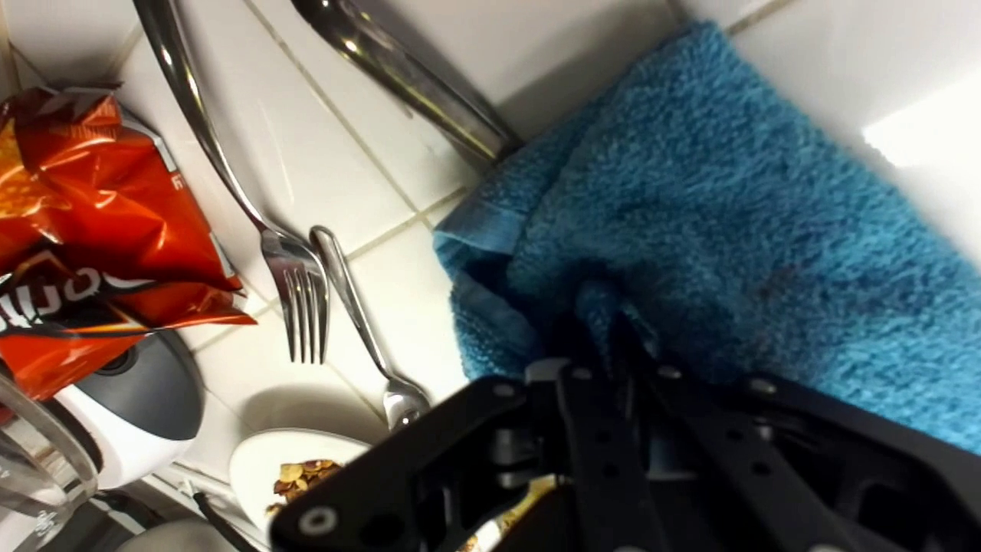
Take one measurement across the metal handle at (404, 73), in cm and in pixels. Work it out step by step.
Actual span ≈ 1.3 cm
Edges: (390, 92), (416, 59)
Span in the image = √((416 − 390)² + (92 − 59)²) = 42 px
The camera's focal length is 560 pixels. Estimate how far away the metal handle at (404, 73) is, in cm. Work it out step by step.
Depth = focal length × actual span / span in the image = 560 × 1.3 / 42 = 17.3 cm
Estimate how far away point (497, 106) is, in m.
0.18
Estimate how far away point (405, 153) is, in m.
0.20
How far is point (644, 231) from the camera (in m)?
0.16
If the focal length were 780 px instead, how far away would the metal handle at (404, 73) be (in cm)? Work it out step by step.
Depth = focal length × actual span / span in the image = 780 × 1.3 / 42 = 24.1 cm
